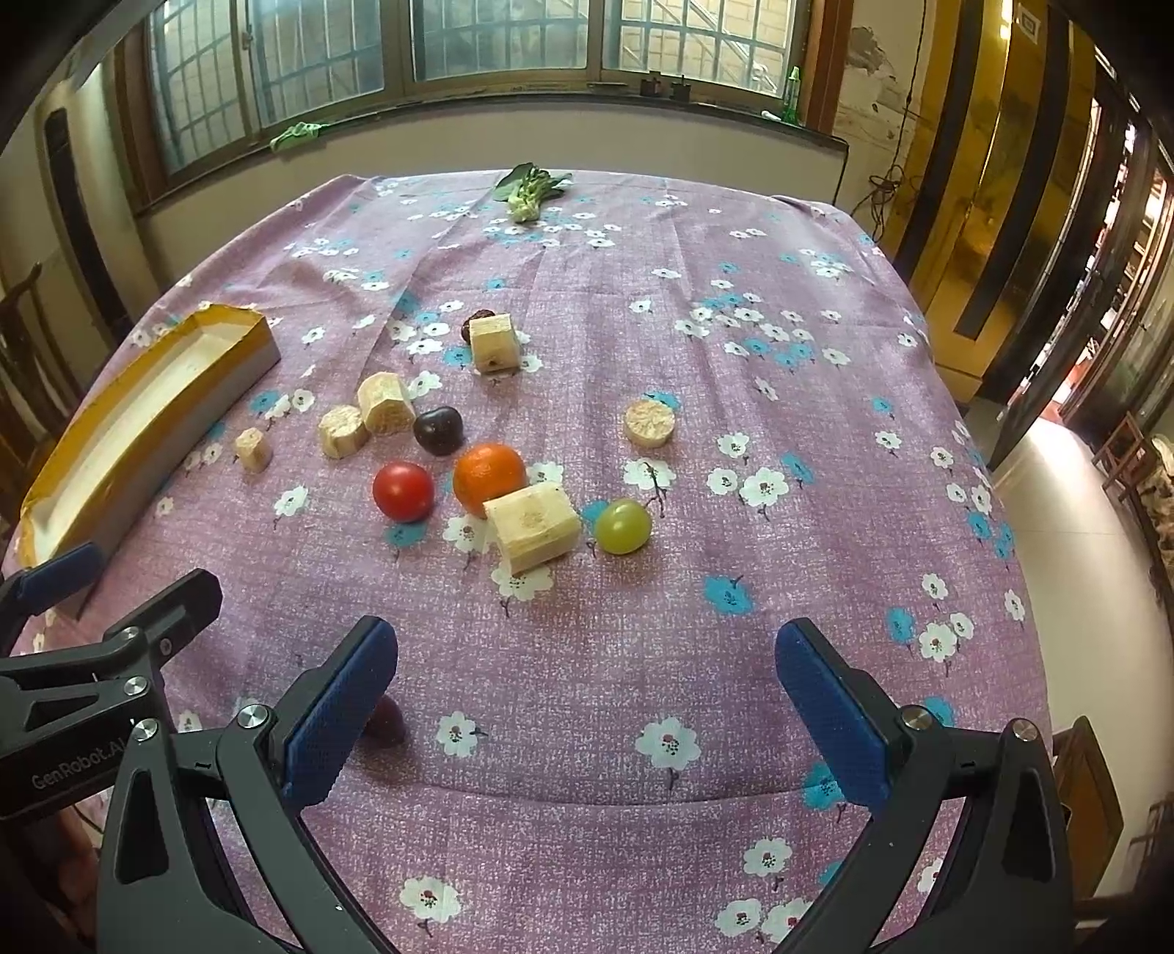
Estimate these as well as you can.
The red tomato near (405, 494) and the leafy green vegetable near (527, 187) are 47 centimetres apart.
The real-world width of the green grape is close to 3 centimetres.
